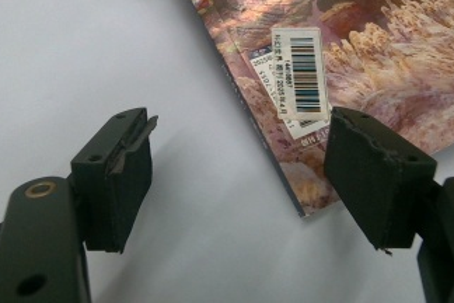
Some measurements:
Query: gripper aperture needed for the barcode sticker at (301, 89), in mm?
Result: 17mm
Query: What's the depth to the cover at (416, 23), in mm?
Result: 114mm
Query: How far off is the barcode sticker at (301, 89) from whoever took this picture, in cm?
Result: 10.3cm
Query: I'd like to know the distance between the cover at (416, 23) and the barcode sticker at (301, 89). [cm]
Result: 5.5cm
